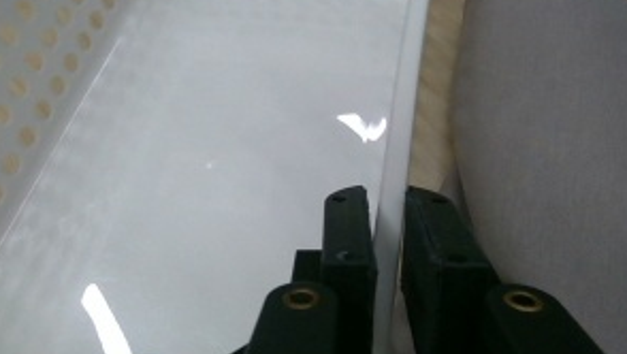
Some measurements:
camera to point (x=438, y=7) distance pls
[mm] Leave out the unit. 238
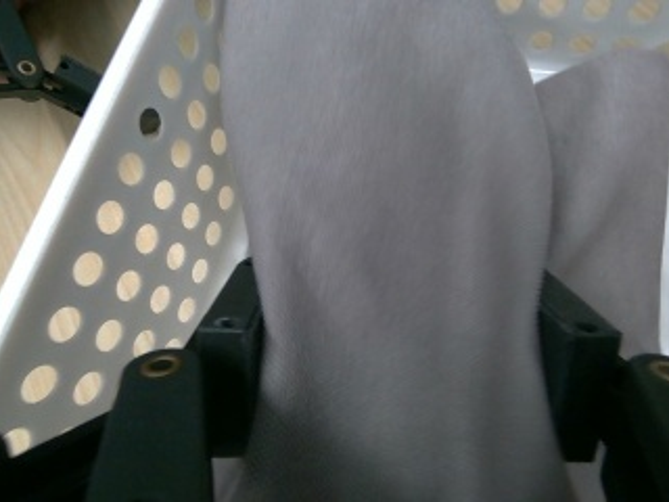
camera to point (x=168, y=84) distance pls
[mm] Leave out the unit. 126
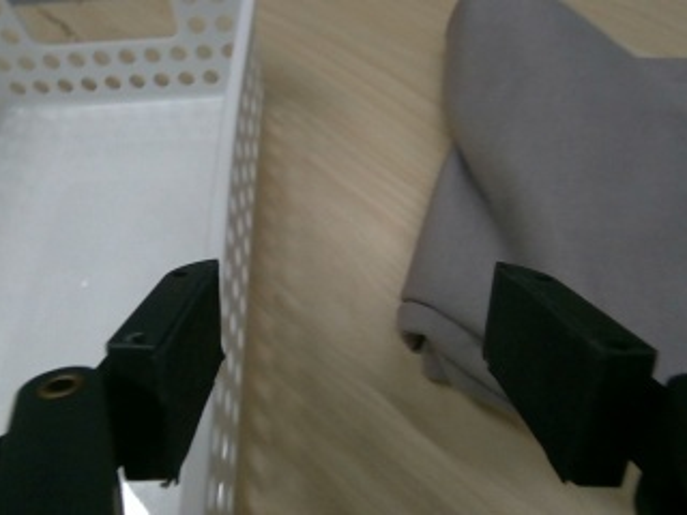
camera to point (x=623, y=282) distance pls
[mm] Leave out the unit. 159
